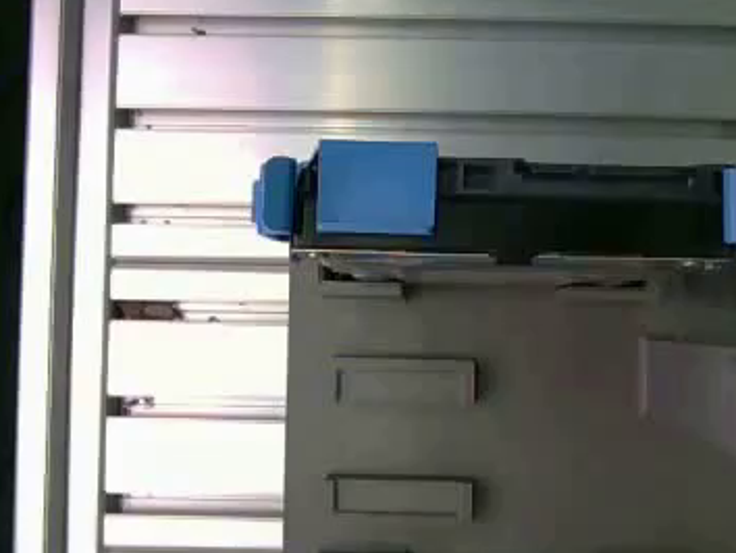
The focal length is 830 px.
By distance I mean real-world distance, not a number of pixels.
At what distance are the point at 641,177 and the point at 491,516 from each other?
0.184 metres

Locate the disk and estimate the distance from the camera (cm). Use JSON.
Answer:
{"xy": [508, 192], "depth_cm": 18.3}

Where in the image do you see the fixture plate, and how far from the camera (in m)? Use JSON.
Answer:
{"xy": [539, 402], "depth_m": 0.322}

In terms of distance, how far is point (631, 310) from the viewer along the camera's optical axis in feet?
1.051

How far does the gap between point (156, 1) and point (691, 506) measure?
0.987ft

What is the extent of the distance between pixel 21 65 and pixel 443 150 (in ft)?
3.341

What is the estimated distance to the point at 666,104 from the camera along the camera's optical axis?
33.1cm

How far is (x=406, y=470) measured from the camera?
326 millimetres

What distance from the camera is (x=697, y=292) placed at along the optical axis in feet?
1.044

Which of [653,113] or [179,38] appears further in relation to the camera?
[179,38]

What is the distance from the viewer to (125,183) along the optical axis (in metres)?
0.351

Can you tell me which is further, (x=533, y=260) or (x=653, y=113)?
(x=653, y=113)

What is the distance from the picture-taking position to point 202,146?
35.0 cm

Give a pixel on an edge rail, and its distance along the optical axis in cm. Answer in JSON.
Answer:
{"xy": [63, 298], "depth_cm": 35.4}

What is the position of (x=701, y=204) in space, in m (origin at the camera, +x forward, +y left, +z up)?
(0.178, -0.075, 0.016)

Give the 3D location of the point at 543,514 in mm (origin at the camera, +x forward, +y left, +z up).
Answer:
(321, -70, -94)

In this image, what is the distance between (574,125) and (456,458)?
0.144 meters

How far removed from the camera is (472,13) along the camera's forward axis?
342 millimetres

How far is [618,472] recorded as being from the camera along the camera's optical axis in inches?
12.56

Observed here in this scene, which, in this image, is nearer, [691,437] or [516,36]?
[691,437]
